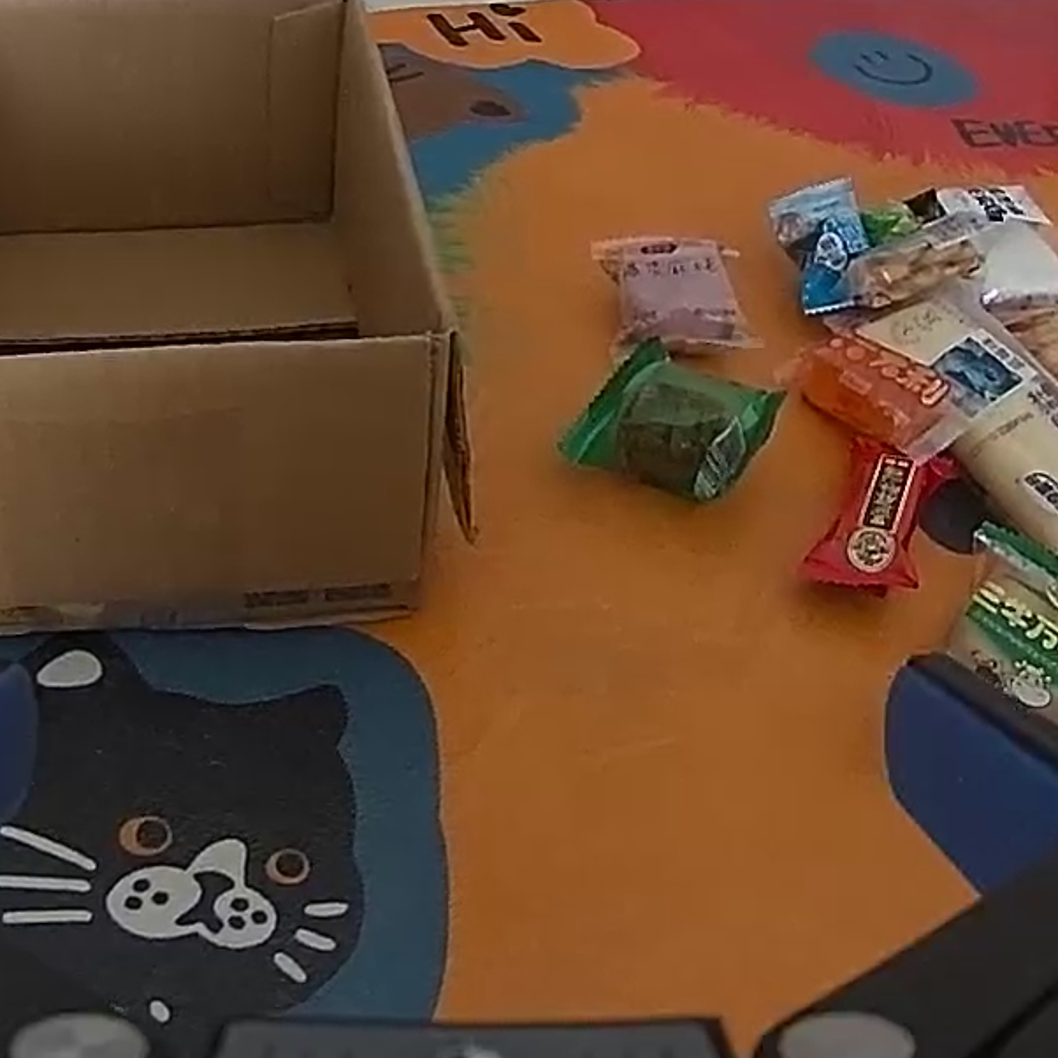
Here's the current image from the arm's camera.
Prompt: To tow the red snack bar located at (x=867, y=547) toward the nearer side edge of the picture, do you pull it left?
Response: No

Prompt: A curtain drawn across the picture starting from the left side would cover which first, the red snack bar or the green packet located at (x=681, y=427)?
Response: The green packet

